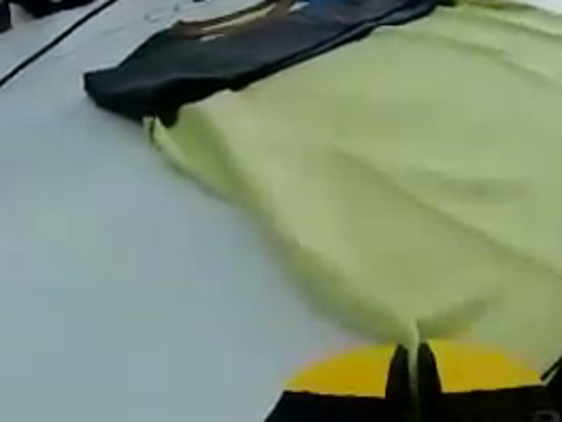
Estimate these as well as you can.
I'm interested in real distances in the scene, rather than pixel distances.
How far is pixel (56, 278) from pixel (230, 20)? Reply in plain English.
Answer: I'd say 341mm.
So how far is pixel (290, 254) from pixel (435, 30)? Reply in plain English.
Answer: Best guess: 249mm.
Farther one, pixel (56, 278) or pixel (533, 101)? Reply in plain English.
Answer: Pixel (533, 101) is deeper.
Pixel (230, 20): less than 200mm from camera? Return a boolean.
Answer: False
Okay, pixel (290, 254) versus pixel (435, 30): which one's closer to the camera? Reply in plain English.
Answer: Pixel (290, 254) is closer.
